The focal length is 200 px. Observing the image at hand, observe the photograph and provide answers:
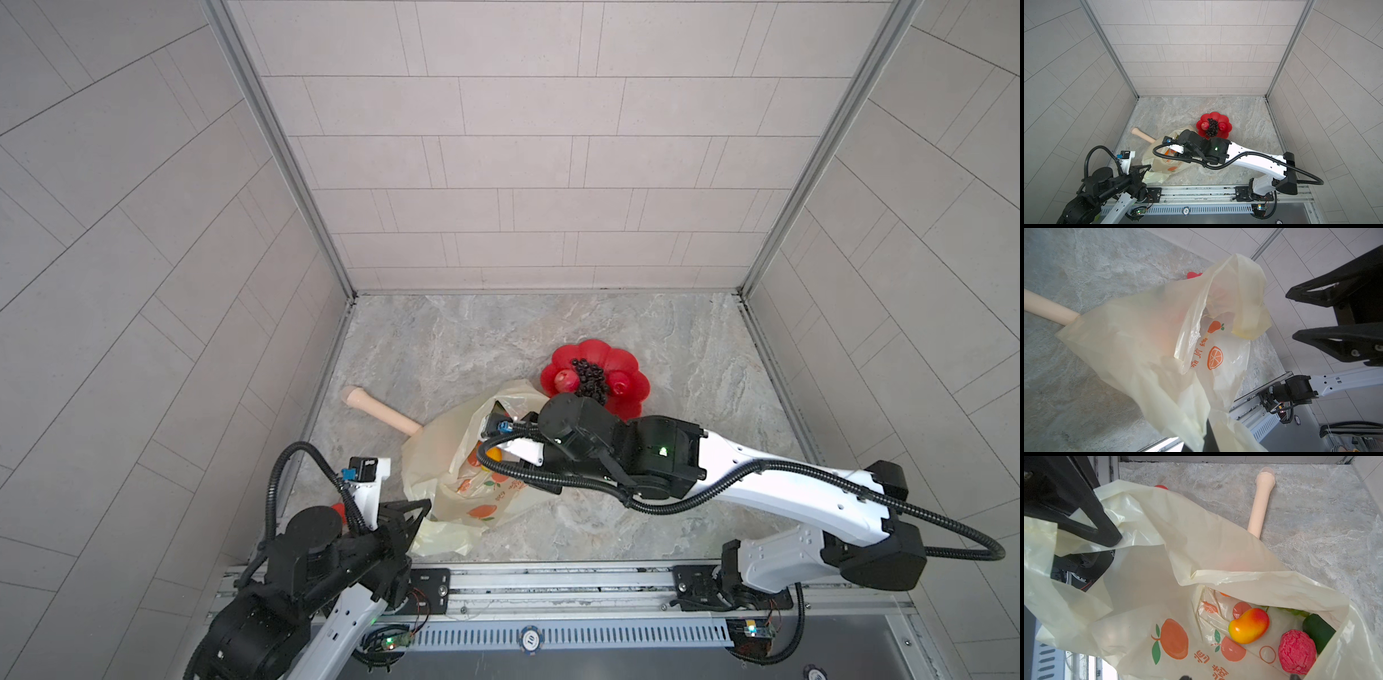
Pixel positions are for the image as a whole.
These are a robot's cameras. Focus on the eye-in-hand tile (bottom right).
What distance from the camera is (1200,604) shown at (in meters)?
0.38

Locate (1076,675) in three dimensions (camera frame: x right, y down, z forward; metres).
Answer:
(-0.187, 0.153, 0.340)

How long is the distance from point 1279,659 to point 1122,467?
0.52 meters

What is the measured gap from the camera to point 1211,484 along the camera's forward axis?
20.08 inches

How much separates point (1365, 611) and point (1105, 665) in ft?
1.74

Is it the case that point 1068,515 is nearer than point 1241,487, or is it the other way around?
point 1068,515

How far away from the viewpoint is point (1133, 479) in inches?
19.54

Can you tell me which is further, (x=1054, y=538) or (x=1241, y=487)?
(x=1241, y=487)

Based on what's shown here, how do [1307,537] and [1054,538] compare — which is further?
[1307,537]

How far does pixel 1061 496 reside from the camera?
0.17 meters

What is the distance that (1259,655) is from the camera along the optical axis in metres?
0.36

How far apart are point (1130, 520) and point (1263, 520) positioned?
344 millimetres

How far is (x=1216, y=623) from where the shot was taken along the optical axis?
376 mm

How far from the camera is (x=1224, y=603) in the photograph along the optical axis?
389mm

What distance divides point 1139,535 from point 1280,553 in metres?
0.35

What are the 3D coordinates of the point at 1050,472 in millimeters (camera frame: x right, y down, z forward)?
(-102, -62, 158)

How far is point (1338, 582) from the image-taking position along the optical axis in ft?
1.39
